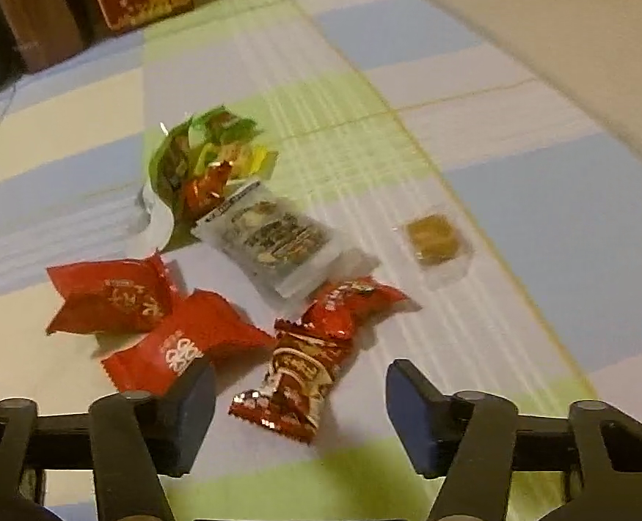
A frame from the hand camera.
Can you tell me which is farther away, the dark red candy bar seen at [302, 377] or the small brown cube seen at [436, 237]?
The small brown cube sits farther back.

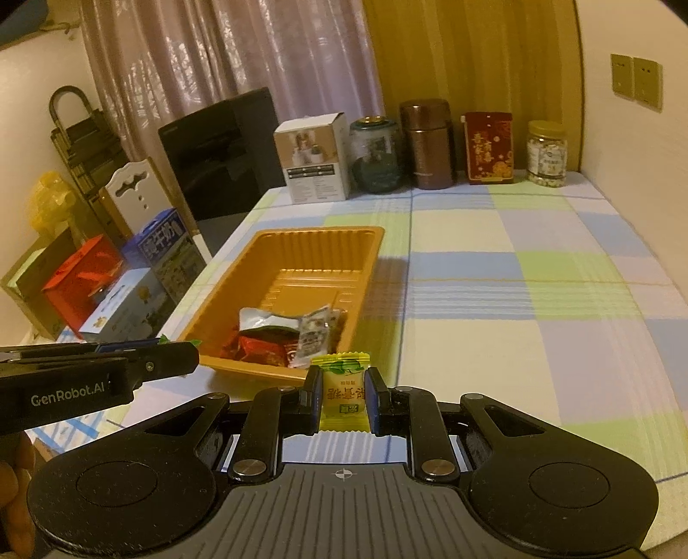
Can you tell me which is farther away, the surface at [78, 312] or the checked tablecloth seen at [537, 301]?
The surface at [78, 312] sits farther back.

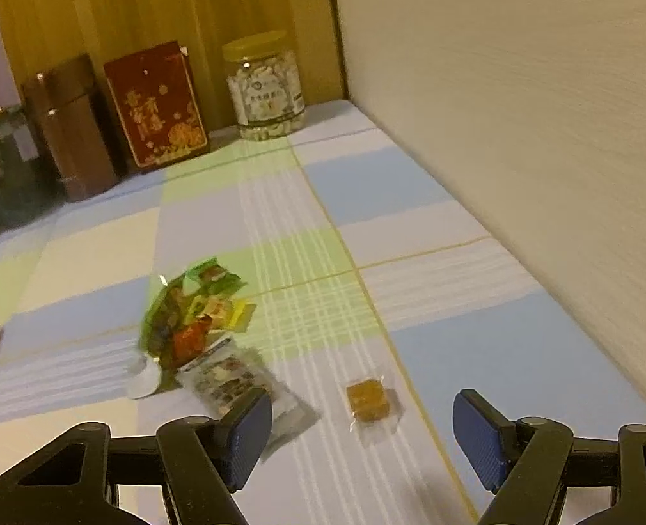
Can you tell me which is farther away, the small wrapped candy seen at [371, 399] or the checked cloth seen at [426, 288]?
The checked cloth sits farther back.

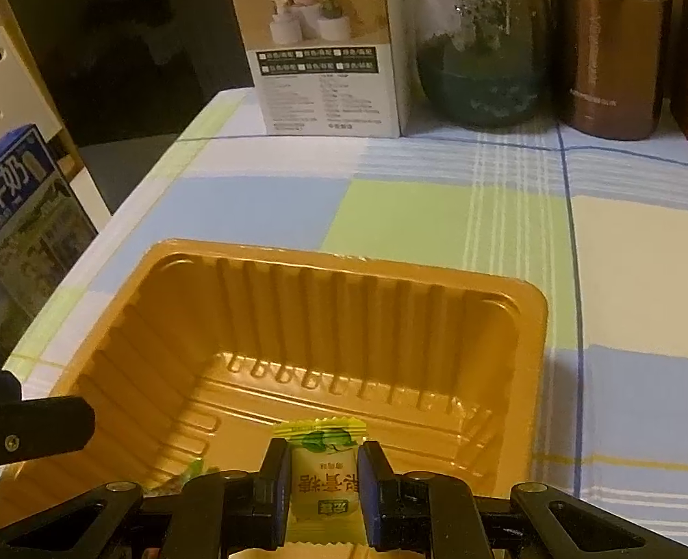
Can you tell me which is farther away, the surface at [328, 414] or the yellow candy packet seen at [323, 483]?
The surface at [328, 414] sits farther back.

